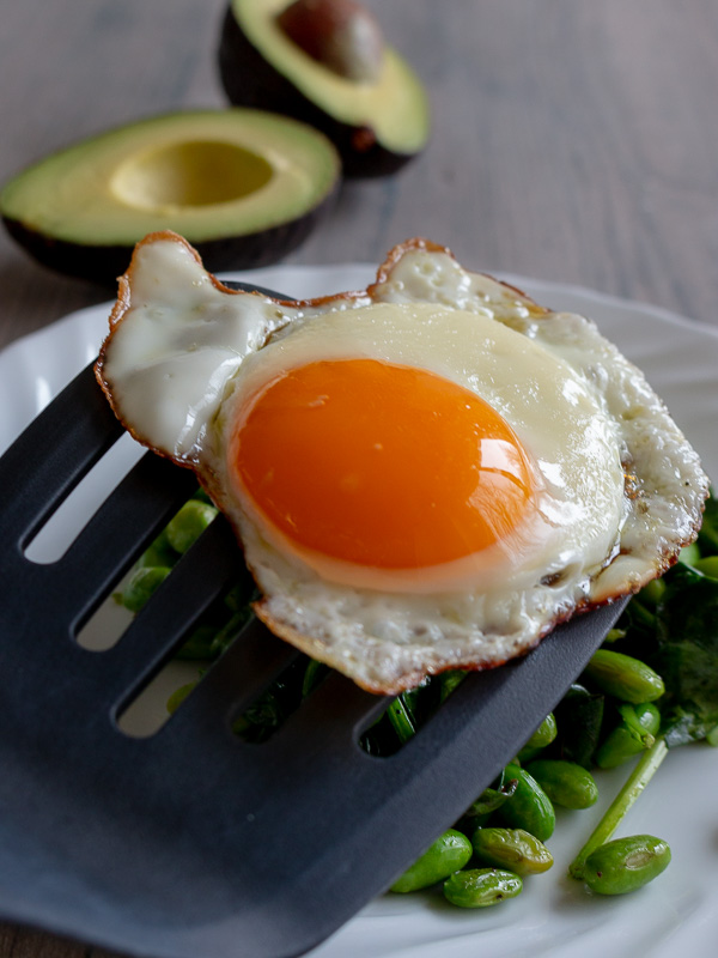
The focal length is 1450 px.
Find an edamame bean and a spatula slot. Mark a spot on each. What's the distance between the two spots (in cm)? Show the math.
Edamame bean: pixel (626, 863), depth ≈ 20.9 cm
Spatula slot: pixel (83, 502), depth ≈ 26.7 cm
Offset in the image plane ≈ 10.3 cm
Depth offset = 26.7 − 20.9 = 5.8 cm
Total distance = √(offset in the image plane² + depth offset²) = √(10.3² + 5.8²) = 11.8 cm
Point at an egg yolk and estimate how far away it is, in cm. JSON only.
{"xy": [381, 465], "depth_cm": 21.5}
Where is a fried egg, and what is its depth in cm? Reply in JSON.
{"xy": [407, 453], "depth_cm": 21.6}
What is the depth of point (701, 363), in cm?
29.6
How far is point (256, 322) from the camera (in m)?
0.241
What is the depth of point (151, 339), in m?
0.237
